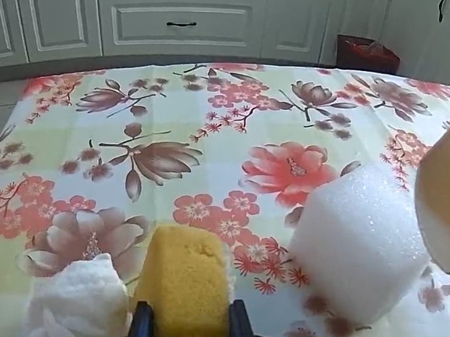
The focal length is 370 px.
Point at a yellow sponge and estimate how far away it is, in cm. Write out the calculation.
Location: (184, 281)
Endpoints: (151, 306), (228, 306)
Apparent size = 228 - 151 = 77 px
Real size ≈ 2.6 cm
Depth = focal length * real size / apparent size = 370 * 2.6 / 77 = 12.5 cm
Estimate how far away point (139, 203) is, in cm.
25.3
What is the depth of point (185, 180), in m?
0.270
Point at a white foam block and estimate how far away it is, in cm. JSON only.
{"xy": [356, 241], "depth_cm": 16.4}
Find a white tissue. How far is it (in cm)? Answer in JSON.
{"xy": [78, 308], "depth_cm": 14.4}
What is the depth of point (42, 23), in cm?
141.8
